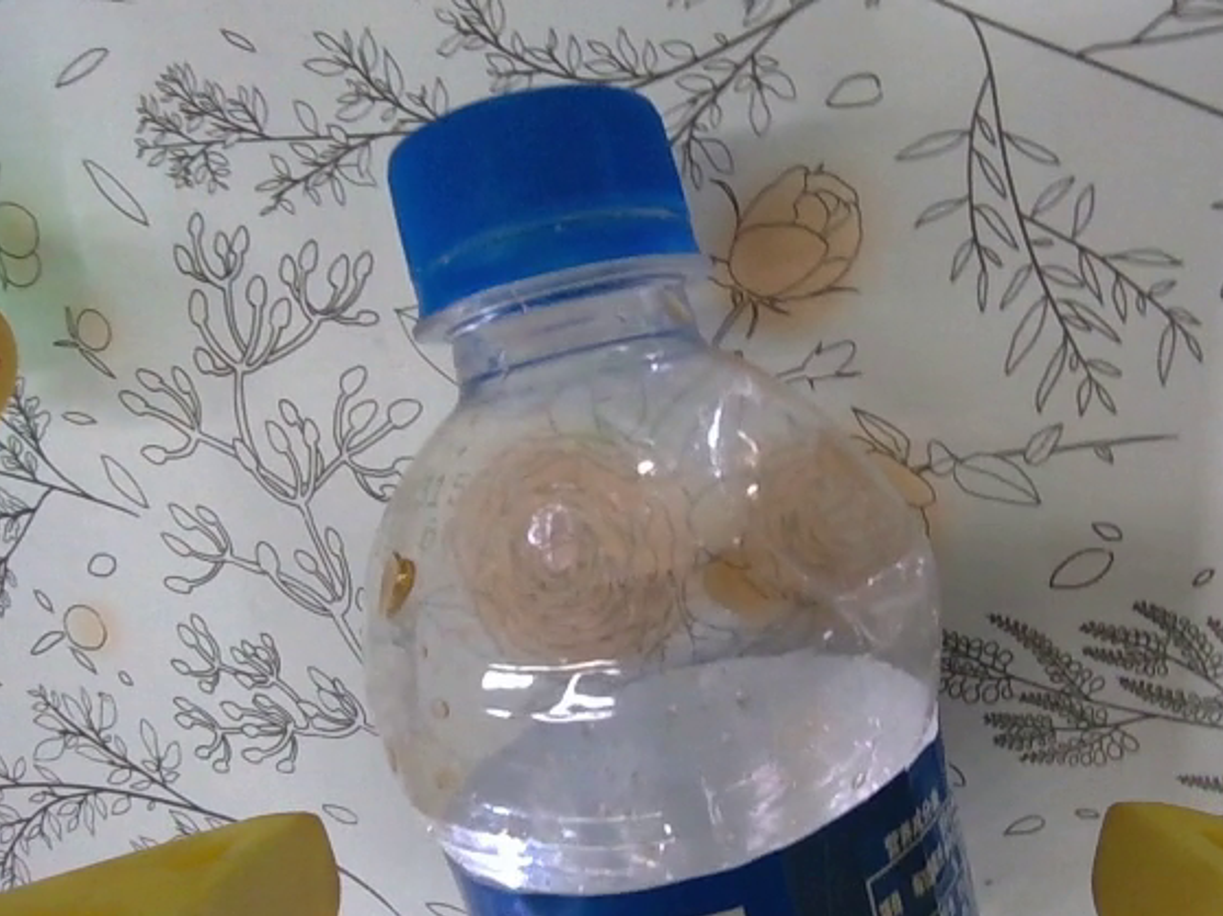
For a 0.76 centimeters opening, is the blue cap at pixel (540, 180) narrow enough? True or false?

false

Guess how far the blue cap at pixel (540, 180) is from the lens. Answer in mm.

87 millimeters

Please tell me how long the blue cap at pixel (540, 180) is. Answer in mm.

31 millimeters

